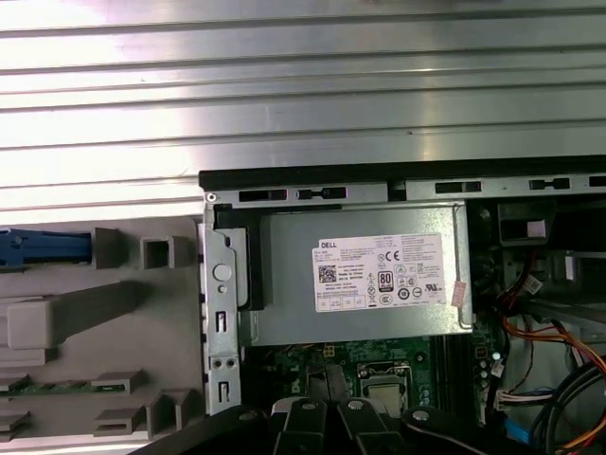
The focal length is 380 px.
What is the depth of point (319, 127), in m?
0.383
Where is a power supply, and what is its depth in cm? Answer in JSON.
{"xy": [351, 275], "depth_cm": 21.9}
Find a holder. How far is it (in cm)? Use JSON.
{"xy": [30, 325], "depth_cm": 22.7}
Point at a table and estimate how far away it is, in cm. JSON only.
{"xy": [303, 94], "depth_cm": 38.4}
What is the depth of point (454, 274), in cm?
22.1
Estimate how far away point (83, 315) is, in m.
0.271
